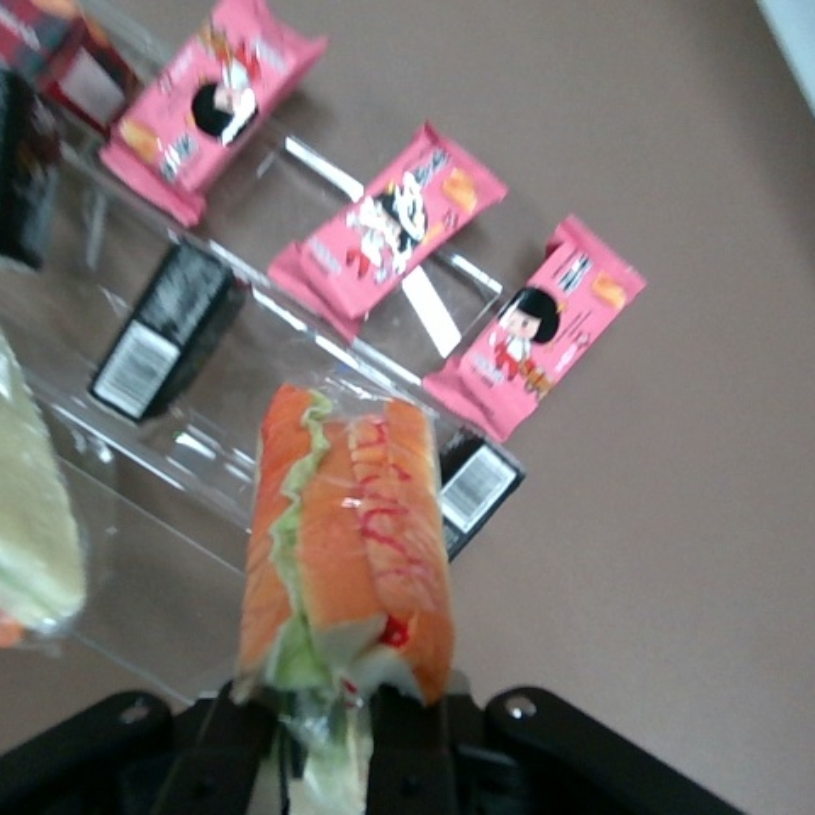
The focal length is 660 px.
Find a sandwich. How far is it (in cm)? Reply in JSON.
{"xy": [343, 544], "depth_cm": 12.5}
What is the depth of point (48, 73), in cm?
28.1
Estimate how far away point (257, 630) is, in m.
0.116
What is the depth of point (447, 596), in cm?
12.3
